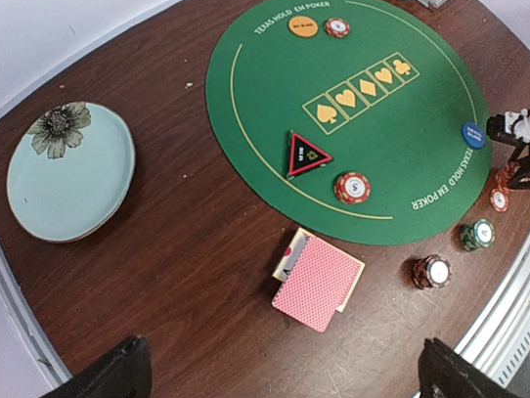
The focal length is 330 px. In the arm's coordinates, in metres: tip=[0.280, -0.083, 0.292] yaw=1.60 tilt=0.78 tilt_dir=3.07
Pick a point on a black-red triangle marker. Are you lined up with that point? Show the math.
Black-red triangle marker: at (308, 156)
Spot straight below the gripper: (258, 321)
Offset right in the picture: about 0.060 m
Offset up in the picture: about 0.202 m
Picture right, in the arm's axes = (cos(yaw), sin(yaw)) = (cos(1.60), sin(1.60)) = (-0.029, 1.000)
Picture up, in the arm's axes = (-sin(yaw), cos(yaw)) = (-1.000, -0.029)
Move = offset right * picture right + offset up * picture up = 0.060 * (-0.029, 1.000) + 0.202 * (-1.000, -0.029) = (-0.204, 0.054) m
New position = tip + move = (0.280, -0.083) + (-0.204, 0.054) = (0.076, -0.029) m
Length of the move = sqrt((-0.204)^2 + 0.054^2) = 0.211 m
Lined up (within 0.02 m)? 0.211 >= 0.02, so no
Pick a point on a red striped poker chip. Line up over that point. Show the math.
Red striped poker chip: at (352, 188)
Spot straight below the gripper: (258, 321)
Offset right in the picture: about 0.116 m
Offset up in the picture: about 0.162 m
Picture right, in the arm's axes = (cos(yaw), sin(yaw)) = (cos(1.60), sin(1.60)) = (-0.029, 1.000)
Picture up, in the arm's axes = (-sin(yaw), cos(yaw)) = (-1.000, -0.029)
Move = offset right * picture right + offset up * picture up = 0.116 * (-0.029, 1.000) + 0.162 * (-1.000, -0.029) = (-0.165, 0.111) m
New position = tip + move = (0.280, -0.083) + (-0.165, 0.111) = (0.115, 0.028) m
Length of the move = sqrt((-0.165)^2 + 0.111^2) = 0.199 m
Already lined up (within 0.02 m)? 0.199 >= 0.02, so no
